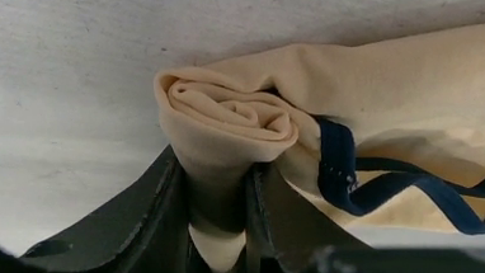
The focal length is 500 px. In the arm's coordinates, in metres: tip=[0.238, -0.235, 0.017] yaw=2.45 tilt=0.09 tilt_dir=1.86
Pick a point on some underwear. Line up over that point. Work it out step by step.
Underwear: at (469, 97)
Where the gripper would land: (220, 148)
Gap right in the image ~ 0.062 m
Gap up in the image ~ 0.030 m
Image right, in the arm's axes = (cos(yaw), sin(yaw)) = (cos(2.45), sin(2.45)) = (-0.770, 0.638)
Image up, in the arm's axes = (-sin(yaw), cos(yaw)) = (-0.638, -0.770)
Move = gap right * image right + gap up * image up = 0.062 * (-0.770, 0.638) + 0.030 * (-0.638, -0.770) = (-0.067, 0.016) m
Target = tip + move = (0.238, -0.235) + (-0.067, 0.016) = (0.171, -0.219) m
Distance to move = sqrt((-0.067)**2 + 0.016**2) = 0.069 m
Lined up before the move (within 0.02 m)? 0.069 >= 0.02, so no
